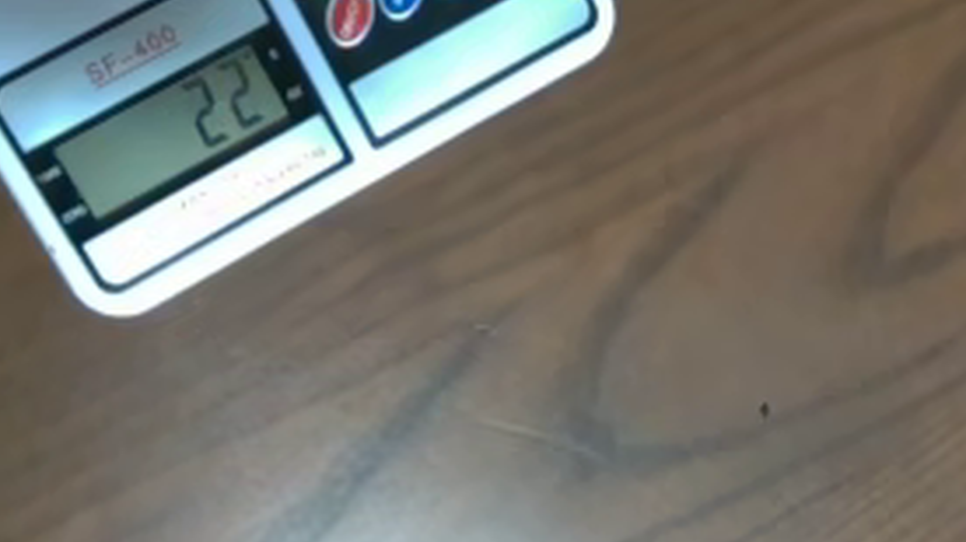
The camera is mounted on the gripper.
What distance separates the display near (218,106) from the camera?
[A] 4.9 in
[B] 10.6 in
B
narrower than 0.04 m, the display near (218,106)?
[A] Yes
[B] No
A
